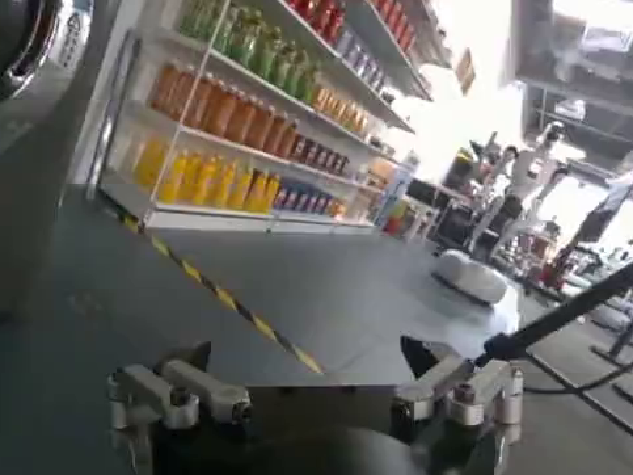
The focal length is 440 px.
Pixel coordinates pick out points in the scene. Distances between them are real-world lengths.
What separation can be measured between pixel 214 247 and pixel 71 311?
1.019 m

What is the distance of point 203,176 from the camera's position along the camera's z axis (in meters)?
2.049

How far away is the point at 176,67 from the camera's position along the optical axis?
187.2cm

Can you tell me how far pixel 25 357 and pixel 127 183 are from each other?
47.15 inches

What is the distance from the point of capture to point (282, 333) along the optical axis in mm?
1460

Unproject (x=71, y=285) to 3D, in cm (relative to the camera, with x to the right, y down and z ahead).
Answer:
(-65.8, 12.8, 111.7)

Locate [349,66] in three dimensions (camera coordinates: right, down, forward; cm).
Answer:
(17.6, -94.7, 243.4)

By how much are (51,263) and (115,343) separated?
1.245 ft

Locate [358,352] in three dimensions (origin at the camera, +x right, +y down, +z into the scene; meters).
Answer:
(0.153, 0.428, 1.626)

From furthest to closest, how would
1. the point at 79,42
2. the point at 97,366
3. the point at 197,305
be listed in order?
1. the point at 197,305
2. the point at 97,366
3. the point at 79,42

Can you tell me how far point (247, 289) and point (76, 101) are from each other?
3.461ft

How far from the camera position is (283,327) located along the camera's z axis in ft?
5.005

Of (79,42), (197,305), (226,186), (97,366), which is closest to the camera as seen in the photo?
(79,42)

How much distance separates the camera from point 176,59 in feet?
6.140

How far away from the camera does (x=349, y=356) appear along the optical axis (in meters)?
1.559

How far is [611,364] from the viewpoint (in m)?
3.978

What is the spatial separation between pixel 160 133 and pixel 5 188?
1235 mm

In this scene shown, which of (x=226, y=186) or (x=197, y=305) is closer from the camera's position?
(x=197, y=305)

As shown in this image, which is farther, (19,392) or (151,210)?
(151,210)

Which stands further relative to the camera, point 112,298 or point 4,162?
point 112,298

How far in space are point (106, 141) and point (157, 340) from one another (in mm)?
1128

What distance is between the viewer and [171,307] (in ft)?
4.142

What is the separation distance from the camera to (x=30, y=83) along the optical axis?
59.4 centimetres
